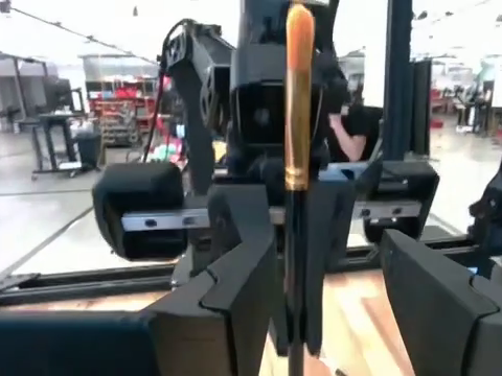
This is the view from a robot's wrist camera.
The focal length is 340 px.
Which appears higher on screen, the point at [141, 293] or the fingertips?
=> the fingertips
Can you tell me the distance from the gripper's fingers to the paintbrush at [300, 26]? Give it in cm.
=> 7.0 cm
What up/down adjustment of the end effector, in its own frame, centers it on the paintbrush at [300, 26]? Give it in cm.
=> 6.7 cm up
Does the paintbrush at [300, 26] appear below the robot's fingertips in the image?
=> no
